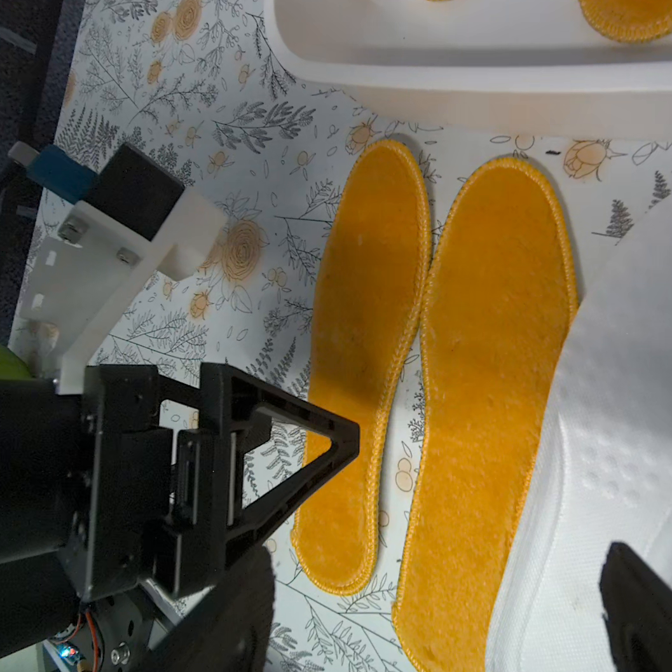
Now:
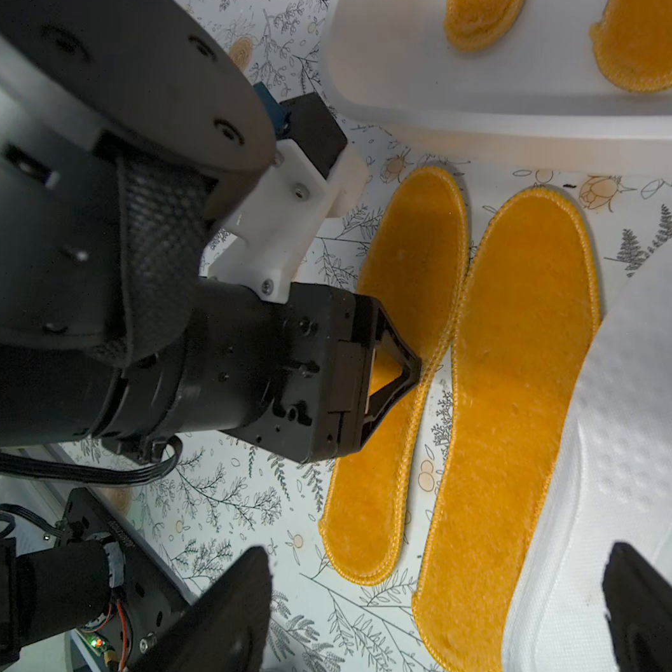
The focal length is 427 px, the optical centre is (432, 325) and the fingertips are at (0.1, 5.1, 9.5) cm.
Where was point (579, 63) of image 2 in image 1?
[562, 10]
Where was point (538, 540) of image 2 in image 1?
[520, 541]
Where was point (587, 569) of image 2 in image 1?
[574, 571]
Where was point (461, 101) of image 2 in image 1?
[429, 58]
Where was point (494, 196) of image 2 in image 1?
[467, 166]
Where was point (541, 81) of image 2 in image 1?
[519, 33]
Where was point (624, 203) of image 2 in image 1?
[613, 171]
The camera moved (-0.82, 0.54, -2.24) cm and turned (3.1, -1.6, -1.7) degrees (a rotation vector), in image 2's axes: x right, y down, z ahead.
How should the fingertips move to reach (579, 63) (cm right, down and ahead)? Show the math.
Same point in image 1: (562, 10)
Lens distortion: small
With the camera's turn undone = (562, 10) rotated by (-3.1, 1.6, 1.7) degrees = (579, 46)
Disparity in y = 46 - 63 = -17 px
Pixels from centre = 46 - 325 = -279 px
Depth = (focal length × move down - pixels from centre × move ahead) / disparity = (427 × 0.54 - (-279) × (-2.24)) / (-17) = (230.58 - 624.96) / (-17) = -394.38 / (-17) = 23.2 cm
Right of the camera ≈ 7.9 cm
Down from the camera ≈ -13.3 cm
Offset = (right, down, depth) - fingertips = (7.9, -13.3, 23.2) - (0.1, 5.1, 9.5) = (7.8, -18.4, 13.7) cm
Would closing now pinch that exact spot? no
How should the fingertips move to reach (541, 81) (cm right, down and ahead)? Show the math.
Same point in image 1: (519, 33)
Lens distortion: small
With the camera's turn undone = (519, 33) rotated by (-3.1, 1.6, 1.7) degrees = (536, 67)
Disparity in y = 67 - 81 = -14 px
Pixels from centre = 67 - 325 = -258 px
Depth = (focal length × move down - pixels from centre × move ahead) / disparity = (427 × 0.54 - (-258) × (-2.24)) / (-14) = (230.58 - 577.92) / (-14) = -347.34 / (-14) = 24.8 cm
Right of the camera ≈ 6.3 cm
Down from the camera ≈ -13.2 cm
Offset = (right, down, depth) - fingertips = (6.3, -13.2, 24.8) - (0.1, 5.1, 9.5) = (6.2, -18.3, 15.3) cm
Would closing now pinch that exact spot? no
